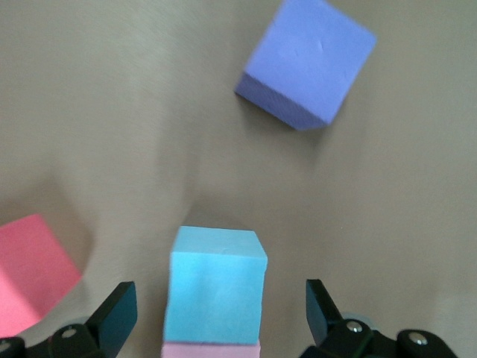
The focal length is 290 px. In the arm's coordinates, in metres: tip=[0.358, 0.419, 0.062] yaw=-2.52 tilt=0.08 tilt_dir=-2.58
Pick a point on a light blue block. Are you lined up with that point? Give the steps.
Light blue block: pixel (218, 264)
Spot straight below the gripper: (220, 278)
Gap right in the image: about -0.003 m
Gap up in the image: about 0.008 m
Image right, in the arm's axes = (cos(yaw), sin(yaw)) = (cos(-2.52), sin(-2.52)) = (-0.813, -0.582)
Image up, in the arm's axes = (-sin(yaw), cos(yaw)) = (0.582, -0.813)
Move = gap right * image right + gap up * image up = -0.003 * (-0.813, -0.582) + 0.008 * (0.582, -0.813) = (0.007, -0.005) m
Target = tip + move = (0.358, 0.419) + (0.007, -0.005) = (0.365, 0.414) m
Distance to move = sqrt(0.007^2 + (-0.005)^2) = 0.009 m
Lined up (within 0.02 m)? 0.009 < 0.02, so yes
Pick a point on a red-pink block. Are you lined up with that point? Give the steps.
Red-pink block: pixel (39, 272)
Spot straight below the gripper: (220, 278)
Gap right in the image: about -0.117 m
Gap up in the image: about -0.001 m
Image right, in the arm's axes = (cos(yaw), sin(yaw)) = (cos(-2.52), sin(-2.52)) = (-0.813, -0.582)
Image up, in the arm's axes = (-sin(yaw), cos(yaw)) = (0.582, -0.813)
Move = gap right * image right + gap up * image up = -0.117 * (-0.813, -0.582) + (-0.001) * (0.582, -0.813) = (0.095, 0.069) m
Target = tip + move = (0.358, 0.419) + (0.095, 0.069) = (0.453, 0.488) m
Distance to move = sqrt(0.095^2 + 0.069^2) = 0.117 m
Lined up (within 0.02 m)? 0.117 >= 0.02, so no
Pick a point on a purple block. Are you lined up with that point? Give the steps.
Purple block: pixel (311, 52)
Spot straight below the gripper: (220, 278)
Gap right in the image: about 0.056 m
Gap up in the image: about 0.132 m
Image right, in the arm's axes = (cos(yaw), sin(yaw)) = (cos(-2.52), sin(-2.52)) = (-0.813, -0.582)
Image up, in the arm's axes = (-sin(yaw), cos(yaw)) = (0.582, -0.813)
Move = gap right * image right + gap up * image up = 0.056 * (-0.813, -0.582) + 0.132 * (0.582, -0.813) = (0.031, -0.140) m
Target = tip + move = (0.358, 0.419) + (0.031, -0.140) = (0.389, 0.279) m
Distance to move = sqrt(0.031^2 + (-0.140)^2) = 0.143 m
Lined up (within 0.02 m)? 0.143 >= 0.02, so no
